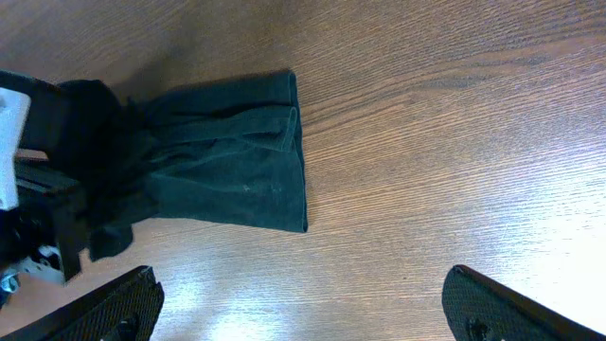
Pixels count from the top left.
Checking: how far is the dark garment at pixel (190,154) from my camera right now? about 35.6cm
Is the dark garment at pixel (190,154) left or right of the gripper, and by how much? left: 12.8cm
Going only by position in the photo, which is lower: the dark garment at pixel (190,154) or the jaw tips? the jaw tips
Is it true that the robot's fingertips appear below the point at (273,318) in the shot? no
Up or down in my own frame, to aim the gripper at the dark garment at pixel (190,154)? down
